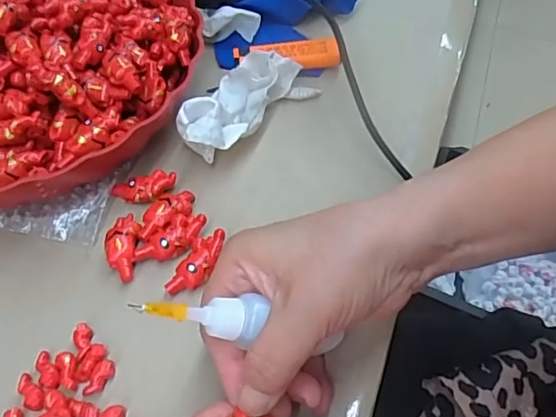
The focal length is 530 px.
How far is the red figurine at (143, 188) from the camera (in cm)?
32.8
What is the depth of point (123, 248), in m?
0.296
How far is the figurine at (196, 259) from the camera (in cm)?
29.3
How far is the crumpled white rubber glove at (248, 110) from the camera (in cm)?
36.5
